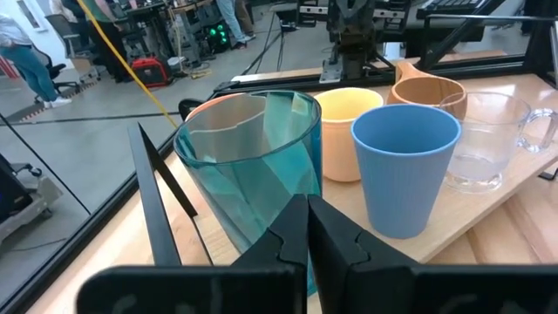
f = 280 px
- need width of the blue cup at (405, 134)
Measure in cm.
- To grasp the blue cup at (405, 134), the gripper must open about 7.0 cm.
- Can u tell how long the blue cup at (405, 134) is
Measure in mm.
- The longest measurement of the blue cup at (405, 134) is around 116 mm.
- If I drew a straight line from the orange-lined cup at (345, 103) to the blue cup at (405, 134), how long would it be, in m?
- Measured point to point, the orange-lined cup at (345, 103) and the blue cup at (405, 134) are 0.109 m apart.
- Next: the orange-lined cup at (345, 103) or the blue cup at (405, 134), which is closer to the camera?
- Of the blue cup at (405, 134) and the orange-lined cup at (345, 103), the one nearer the lens is the blue cup.
